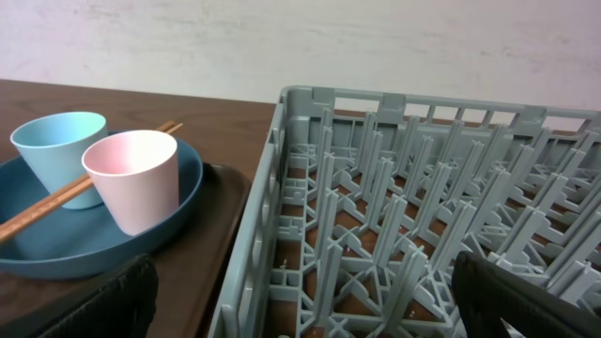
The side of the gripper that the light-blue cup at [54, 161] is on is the left.
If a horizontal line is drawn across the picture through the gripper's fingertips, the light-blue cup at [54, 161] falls above it.
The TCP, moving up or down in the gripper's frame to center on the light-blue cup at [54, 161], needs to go 1.4 in down.
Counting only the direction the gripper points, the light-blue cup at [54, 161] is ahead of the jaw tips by 6.9 in.
